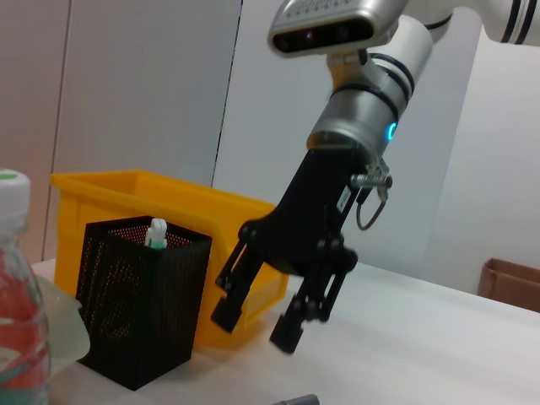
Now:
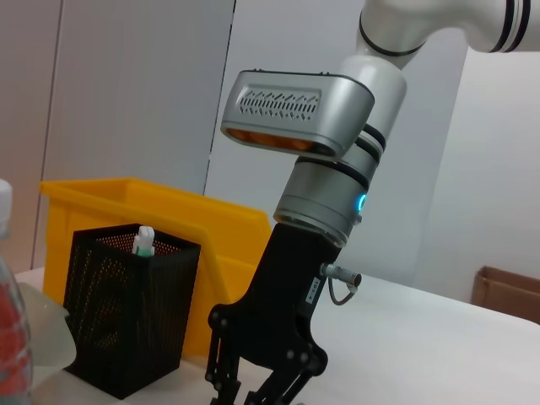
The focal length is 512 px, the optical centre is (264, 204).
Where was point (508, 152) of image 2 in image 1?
[516, 143]
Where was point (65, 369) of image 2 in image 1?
[78, 361]
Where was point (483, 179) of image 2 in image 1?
[492, 171]
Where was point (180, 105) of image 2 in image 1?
[189, 96]
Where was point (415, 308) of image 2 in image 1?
[425, 300]
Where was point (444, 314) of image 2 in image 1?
[453, 306]
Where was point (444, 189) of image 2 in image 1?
[451, 181]
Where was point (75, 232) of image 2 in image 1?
[87, 224]
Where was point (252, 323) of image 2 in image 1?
moved
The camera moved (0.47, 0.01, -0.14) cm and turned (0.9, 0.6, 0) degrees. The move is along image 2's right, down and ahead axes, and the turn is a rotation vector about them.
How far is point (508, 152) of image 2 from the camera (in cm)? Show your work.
Match in image 1: (516, 143)
Lens distortion: small
With the camera's turn undone = (516, 143) rotated by (-0.9, -0.6, 0) degrees = (509, 151)
Disparity in x = 509 - 508 = 1 px, too small to triangulate
Estimated depth ≈ 263.0 cm
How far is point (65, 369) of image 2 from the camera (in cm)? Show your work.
Match in image 1: (78, 361)
Lens distortion: small
With the camera's turn undone = (78, 361) rotated by (-0.9, -0.6, 0) degrees = (71, 370)
Disparity in x = 71 - 65 = 6 px, too small to triangulate
Estimated depth ≈ 40.6 cm
